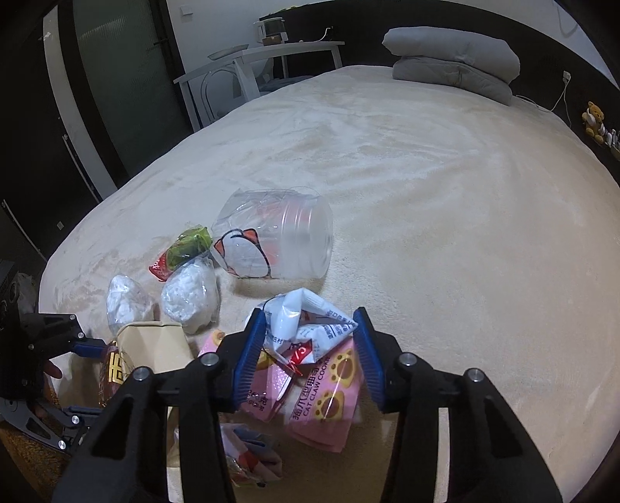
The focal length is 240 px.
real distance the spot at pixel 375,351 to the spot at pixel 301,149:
0.325 m.
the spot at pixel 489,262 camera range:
0.162 m.
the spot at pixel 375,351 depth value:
0.085 m.
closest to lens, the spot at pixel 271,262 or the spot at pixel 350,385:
The spot at pixel 350,385.
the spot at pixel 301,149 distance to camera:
0.338 m.
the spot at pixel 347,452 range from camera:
0.103 m.
